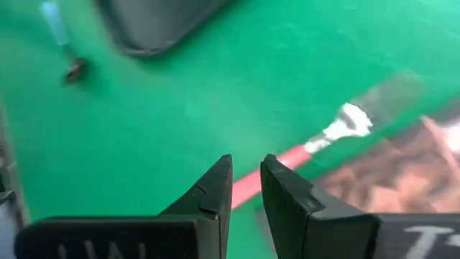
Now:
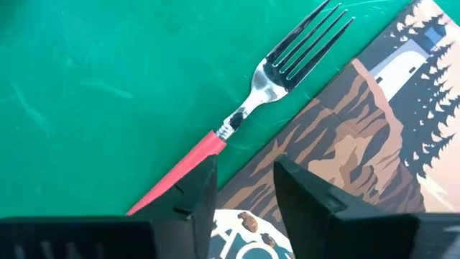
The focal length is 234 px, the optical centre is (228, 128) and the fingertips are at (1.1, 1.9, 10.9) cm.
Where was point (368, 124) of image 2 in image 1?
[430, 168]
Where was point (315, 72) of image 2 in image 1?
[391, 121]
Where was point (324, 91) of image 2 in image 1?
[396, 136]
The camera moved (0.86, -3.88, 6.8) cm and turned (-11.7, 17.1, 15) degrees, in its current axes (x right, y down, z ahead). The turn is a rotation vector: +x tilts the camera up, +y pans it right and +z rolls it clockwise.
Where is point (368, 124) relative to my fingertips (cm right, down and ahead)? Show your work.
In image 1: (430, 168)
Lens distortion: small
Corrected for the turn = (430, 168) rotated by (11.7, -17.1, -15) degrees = (329, 81)
Disparity in y = 81 - 124 = -43 px
Pixels from centre = 81 - 128 = -47 px
Depth = (focal length * move down - pixels from centre * move ahead) / disparity = (234 * (-3.88) - (-47) * 6.8) / (-43) = (-907.92 - (-319.6)) / (-43) = -588.32 / (-43) = 13.7 cm
Right of the camera = (x - centre x) * depth / focal length = (368 - 228) * 13.7 / 234 = 8.2 cm
Down from the camera = (y - centre y) * depth / focal length = (124 - 128) * 13.7 / 234 = -0.2 cm
From the fingertips = (right, down, depth) - fingertips = (8.2, -0.2, 13.7) - (1.1, 1.9, 10.9) = (7.1, -2.1, 2.8) cm
Between the fingers? no
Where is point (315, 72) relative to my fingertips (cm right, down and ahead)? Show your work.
In image 1: (391, 121)
Lens distortion: small
Corrected for the turn = (391, 121) rotated by (11.7, -17.1, -15) degrees = (296, 47)
Disparity in y = 47 - 72 = -25 px
Pixels from centre = 47 - 128 = -81 px
Depth = (focal length * move down - pixels from centre * move ahead) / disparity = (234 * (-3.88) - (-81) * 6.8) / (-25) = (-907.92 - (-550.8)) / (-25) = -357.12 / (-25) = 14.3 cm
Right of the camera = (x - centre x) * depth / focal length = (315 - 228) * 14.3 / 234 = 5.3 cm
Down from the camera = (y - centre y) * depth / focal length = (72 - 128) * 14.3 / 234 = -3.4 cm
From the fingertips = (right, down, depth) - fingertips = (5.3, -3.4, 14.3) - (1.1, 1.9, 10.9) = (4.2, -5.3, 3.4) cm
Between the fingers? no
